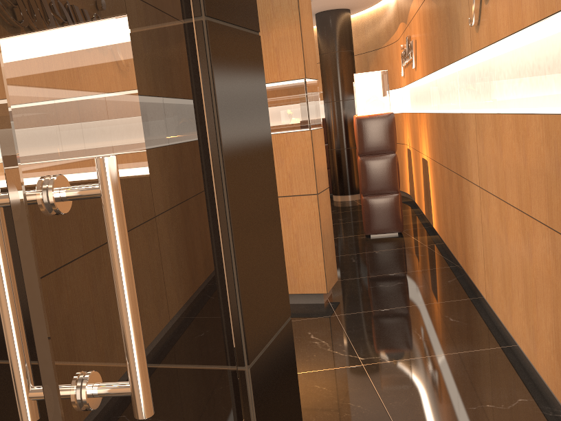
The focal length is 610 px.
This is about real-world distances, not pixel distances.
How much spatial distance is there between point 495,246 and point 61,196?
3.69 m

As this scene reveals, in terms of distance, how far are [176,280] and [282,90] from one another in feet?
12.8

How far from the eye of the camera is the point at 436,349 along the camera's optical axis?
12.8 feet

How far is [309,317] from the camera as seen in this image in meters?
4.81

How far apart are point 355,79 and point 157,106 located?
6451 mm

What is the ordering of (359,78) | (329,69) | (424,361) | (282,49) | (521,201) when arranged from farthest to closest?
(329,69) > (359,78) > (282,49) > (424,361) > (521,201)

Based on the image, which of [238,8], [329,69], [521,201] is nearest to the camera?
[238,8]

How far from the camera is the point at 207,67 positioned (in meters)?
1.46

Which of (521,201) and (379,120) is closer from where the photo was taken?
(521,201)

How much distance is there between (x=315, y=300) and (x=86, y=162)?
4460mm

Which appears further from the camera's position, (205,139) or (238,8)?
(238,8)

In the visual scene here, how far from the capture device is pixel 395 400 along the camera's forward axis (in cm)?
329

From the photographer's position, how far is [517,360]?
364cm

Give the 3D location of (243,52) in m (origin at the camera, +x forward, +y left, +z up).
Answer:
(1.67, 0.10, 0.43)

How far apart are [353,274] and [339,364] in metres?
2.17

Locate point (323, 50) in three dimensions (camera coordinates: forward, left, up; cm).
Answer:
(1065, -75, 278)

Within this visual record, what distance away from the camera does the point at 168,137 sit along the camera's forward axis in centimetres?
116

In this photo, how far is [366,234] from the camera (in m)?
7.57

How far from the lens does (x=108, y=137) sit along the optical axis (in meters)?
0.87

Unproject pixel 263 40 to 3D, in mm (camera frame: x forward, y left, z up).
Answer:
(4835, 134, 1342)

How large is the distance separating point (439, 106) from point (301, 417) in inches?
179

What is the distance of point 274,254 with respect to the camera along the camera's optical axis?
1.82 meters

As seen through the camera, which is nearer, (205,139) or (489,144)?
(205,139)
